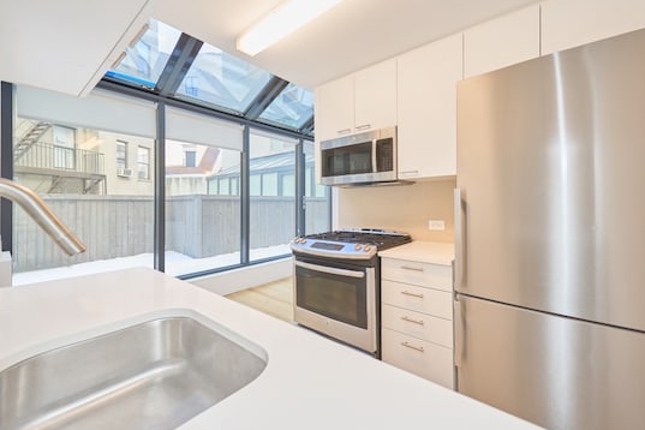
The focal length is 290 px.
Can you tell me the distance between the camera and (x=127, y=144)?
2.83m

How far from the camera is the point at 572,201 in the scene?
1.19m

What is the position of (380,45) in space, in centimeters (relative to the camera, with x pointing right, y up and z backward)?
(43, 124, -208)

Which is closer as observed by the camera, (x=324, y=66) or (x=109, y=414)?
(x=109, y=414)

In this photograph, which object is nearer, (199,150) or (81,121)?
(81,121)

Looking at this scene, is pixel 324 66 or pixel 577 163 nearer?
pixel 577 163

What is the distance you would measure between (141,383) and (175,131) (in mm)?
2802

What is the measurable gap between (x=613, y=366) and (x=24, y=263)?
12.1ft

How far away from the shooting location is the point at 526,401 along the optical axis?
1.33 m

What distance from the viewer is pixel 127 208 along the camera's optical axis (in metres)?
2.88

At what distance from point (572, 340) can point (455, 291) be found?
1.73 feet

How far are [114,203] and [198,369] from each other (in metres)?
2.48

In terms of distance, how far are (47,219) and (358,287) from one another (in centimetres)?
179

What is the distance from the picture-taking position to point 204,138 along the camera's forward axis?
3.40 meters

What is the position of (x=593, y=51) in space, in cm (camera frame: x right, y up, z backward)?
(114, 69, -115)

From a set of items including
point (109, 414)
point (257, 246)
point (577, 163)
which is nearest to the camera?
point (109, 414)

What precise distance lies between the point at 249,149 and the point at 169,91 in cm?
109

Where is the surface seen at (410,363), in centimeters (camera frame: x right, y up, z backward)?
(58, -96, -187)

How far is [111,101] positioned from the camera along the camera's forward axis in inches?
106

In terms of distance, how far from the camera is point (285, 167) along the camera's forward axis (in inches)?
175

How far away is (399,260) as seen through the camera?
1.93m

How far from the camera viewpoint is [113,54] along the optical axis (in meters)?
0.87

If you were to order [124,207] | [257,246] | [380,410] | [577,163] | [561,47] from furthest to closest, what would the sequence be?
[257,246] → [124,207] → [561,47] → [577,163] → [380,410]
